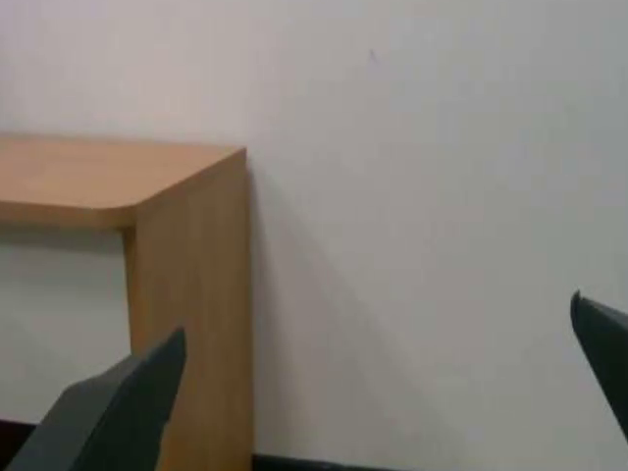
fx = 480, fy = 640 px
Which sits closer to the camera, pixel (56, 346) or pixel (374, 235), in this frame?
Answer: Between pixel (56, 346) and pixel (374, 235), the one that comes first in depth is pixel (56, 346).
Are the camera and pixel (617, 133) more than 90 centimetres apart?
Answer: no
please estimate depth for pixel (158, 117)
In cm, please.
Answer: The estimated depth of pixel (158, 117) from the camera is 72.4 centimetres.
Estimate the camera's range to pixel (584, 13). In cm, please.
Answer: The picture puts pixel (584, 13) at a depth of 60.0 centimetres.
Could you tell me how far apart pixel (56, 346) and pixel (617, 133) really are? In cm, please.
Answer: The straight-line distance between pixel (56, 346) and pixel (617, 133) is 68.3 centimetres.
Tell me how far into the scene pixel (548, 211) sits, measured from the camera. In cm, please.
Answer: In camera coordinates, pixel (548, 211) has a depth of 64.7 centimetres.
